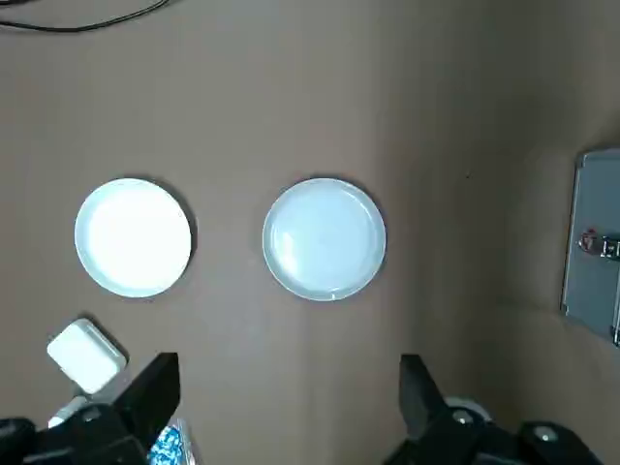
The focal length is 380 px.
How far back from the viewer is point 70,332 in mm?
584

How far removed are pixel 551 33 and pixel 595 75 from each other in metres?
0.09

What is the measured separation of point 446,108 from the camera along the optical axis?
1.800 feet

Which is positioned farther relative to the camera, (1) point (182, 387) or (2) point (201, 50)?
(1) point (182, 387)

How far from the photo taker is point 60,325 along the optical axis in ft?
2.03

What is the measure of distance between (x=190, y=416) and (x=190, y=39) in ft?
1.97

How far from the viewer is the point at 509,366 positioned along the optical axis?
1.950 ft

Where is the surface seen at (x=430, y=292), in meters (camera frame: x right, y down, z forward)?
(0.185, 0.084, 0.585)

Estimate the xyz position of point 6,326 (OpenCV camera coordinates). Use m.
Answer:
(-0.510, 0.149, 0.622)

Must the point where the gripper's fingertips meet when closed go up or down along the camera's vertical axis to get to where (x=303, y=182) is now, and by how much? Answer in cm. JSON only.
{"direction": "up", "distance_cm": 13.2}

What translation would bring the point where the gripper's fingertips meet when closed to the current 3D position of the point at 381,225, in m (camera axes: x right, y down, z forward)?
(0.111, -0.069, 0.402)

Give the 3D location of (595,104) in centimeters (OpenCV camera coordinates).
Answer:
(41.0, -19.4, 53.9)

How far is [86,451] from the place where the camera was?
0.258 feet

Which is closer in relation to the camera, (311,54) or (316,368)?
(311,54)

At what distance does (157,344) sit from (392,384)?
390 millimetres

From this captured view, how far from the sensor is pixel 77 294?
0.61 meters

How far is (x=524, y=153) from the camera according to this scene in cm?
55.2

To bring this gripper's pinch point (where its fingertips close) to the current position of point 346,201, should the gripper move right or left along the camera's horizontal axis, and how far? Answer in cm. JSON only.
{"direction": "right", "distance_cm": 6.0}

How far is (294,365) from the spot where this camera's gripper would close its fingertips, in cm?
48.0

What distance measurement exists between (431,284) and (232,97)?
415 mm

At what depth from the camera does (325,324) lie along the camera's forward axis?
23.55 inches

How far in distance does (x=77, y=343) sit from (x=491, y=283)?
654 millimetres

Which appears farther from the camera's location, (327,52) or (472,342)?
(472,342)

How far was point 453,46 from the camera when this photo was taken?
0.54 metres

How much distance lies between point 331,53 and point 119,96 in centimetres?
32.6
